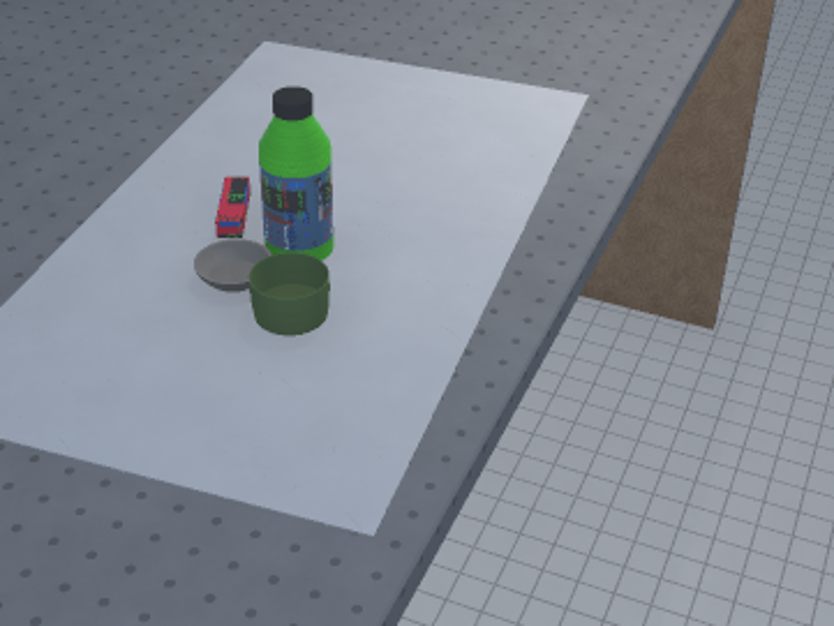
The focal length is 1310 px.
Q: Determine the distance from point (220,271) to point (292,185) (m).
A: about 0.09 meters
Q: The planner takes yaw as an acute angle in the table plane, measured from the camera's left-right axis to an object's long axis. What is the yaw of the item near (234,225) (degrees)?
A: about 89°
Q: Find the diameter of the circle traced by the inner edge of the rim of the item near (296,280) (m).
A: about 0.06 meters
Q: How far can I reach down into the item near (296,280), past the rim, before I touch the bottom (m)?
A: about 0.03 meters
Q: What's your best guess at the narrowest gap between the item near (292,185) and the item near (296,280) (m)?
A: about 0.03 meters
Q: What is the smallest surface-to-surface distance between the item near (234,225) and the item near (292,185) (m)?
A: about 0.02 meters
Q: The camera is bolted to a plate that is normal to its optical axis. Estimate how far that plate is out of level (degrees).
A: about 53°
